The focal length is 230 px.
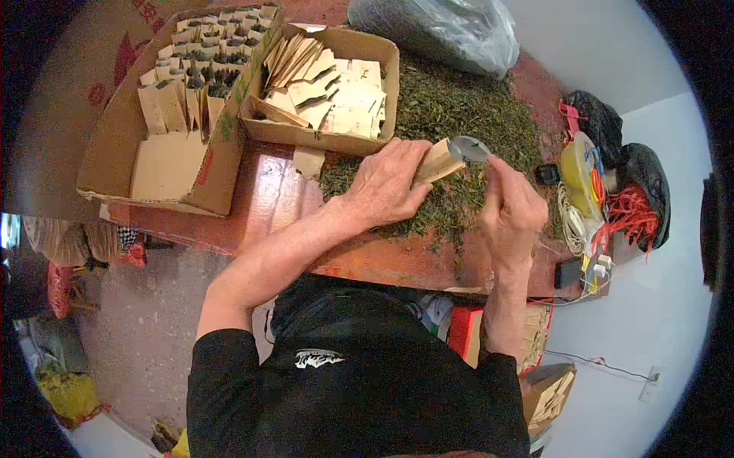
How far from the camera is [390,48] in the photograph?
31.8cm

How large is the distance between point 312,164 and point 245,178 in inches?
4.38

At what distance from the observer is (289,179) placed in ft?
1.137

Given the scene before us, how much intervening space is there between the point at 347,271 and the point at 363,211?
107 mm

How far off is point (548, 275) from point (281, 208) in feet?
2.067

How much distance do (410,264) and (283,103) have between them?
13.06 inches

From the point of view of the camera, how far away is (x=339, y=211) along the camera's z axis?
301 mm

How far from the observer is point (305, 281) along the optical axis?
17.63 inches

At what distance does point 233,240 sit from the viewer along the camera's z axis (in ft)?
1.045

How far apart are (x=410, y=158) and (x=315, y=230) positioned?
15.0 centimetres

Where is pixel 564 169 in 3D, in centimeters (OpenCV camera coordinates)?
(63.4, -19.1, 50.0)

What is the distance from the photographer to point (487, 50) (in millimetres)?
306

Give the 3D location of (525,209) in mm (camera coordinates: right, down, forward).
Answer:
(164, -21, 190)

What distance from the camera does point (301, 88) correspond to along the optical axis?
303mm

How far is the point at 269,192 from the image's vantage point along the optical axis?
1.106 ft

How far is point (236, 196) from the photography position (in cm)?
32.7

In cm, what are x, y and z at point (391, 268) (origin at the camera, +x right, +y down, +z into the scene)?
(4.9, 6.0, 37.0)

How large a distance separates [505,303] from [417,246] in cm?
17.3
